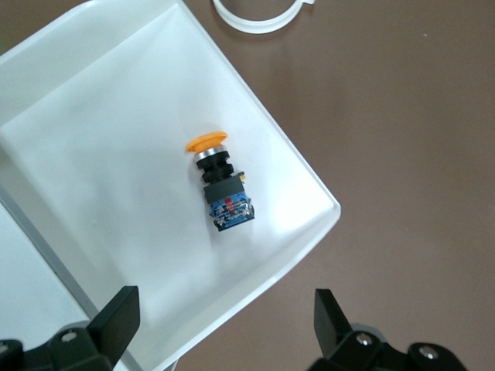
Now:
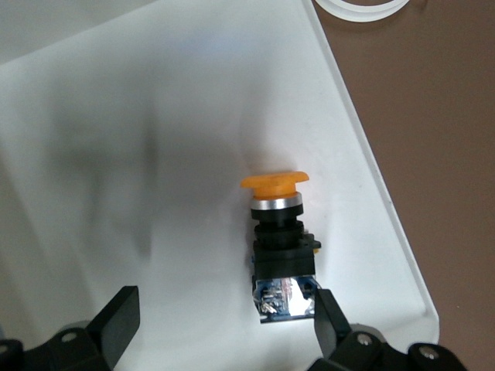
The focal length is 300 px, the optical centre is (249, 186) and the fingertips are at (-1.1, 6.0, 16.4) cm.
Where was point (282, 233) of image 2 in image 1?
[218, 170]
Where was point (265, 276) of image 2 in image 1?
[213, 199]
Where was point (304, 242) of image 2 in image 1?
[234, 174]
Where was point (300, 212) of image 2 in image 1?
[227, 156]
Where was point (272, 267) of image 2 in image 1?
[216, 193]
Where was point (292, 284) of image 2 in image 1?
[232, 200]
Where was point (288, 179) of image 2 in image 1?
[212, 136]
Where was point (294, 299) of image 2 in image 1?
[236, 210]
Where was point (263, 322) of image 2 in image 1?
[220, 230]
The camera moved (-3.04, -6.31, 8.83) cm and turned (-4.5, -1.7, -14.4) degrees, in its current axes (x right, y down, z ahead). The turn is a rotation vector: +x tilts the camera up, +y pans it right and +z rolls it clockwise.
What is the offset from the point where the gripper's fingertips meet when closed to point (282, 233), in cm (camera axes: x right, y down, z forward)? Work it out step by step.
Match in image 1: (218, 170)
Lens distortion: small
With the camera's turn undone = (218, 170) rotated by (4.5, 1.7, 14.4) degrees = (235, 140)
Parallax in y = 140 − 233 = -93 px
Pixels from centre = 140 − 186 = -46 px
Depth = (focal length × move down − pixels from centre × move ahead) ÷ parallax = (300 × (-6.31) − (-46) × 8.83) ÷ (-93) = (-1893 − (-406.18)) ÷ (-93) = -1486.82 ÷ (-93) = 16.0 cm
Right of the camera = (x − centre x) × depth ÷ focal length = (282 − 249) × 16.0 ÷ 300 = 1.8 cm
Down from the camera = (y − centre y) × depth ÷ focal length = (233 − 186) × 16.0 ÷ 300 = 2.5 cm
Offset = (right, down, depth) − fingertips = (1.8, 2.5, 16.0) − (-1.1, 6.0, 16.4) = (2.9, -3.5, -0.4) cm
Would the fingertips close on that exact spot? no
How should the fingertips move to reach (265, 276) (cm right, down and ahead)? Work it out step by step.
Match in image 1: (213, 199)
Lens distortion: small
With the camera's turn undone = (213, 199) rotated by (4.5, 1.7, 14.4) degrees = (223, 167)
Parallax in y = 167 − 276 = -109 px
Pixels from centre = 167 − 186 = -19 px
Depth = (focal length × move down − pixels from centre × move ahead) ÷ parallax = (300 × (-6.31) − (-19) × 8.83) ÷ (-109) = (-1893 − (-167.77)) ÷ (-109) = -1725.23 ÷ (-109) = 15.8 cm
Right of the camera = (x − centre x) × depth ÷ focal length = (265 − 249) × 15.8 ÷ 300 = 0.8 cm
Down from the camera = (y − centre y) × depth ÷ focal length = (276 − 186) × 15.8 ÷ 300 = 4.7 cm
Offset = (right, down, depth) − fingertips = (0.8, 4.7, 15.8) − (-1.1, 6.0, 16.4) = (1.9, -1.3, -0.6) cm
Would the fingertips close on that exact spot? maybe
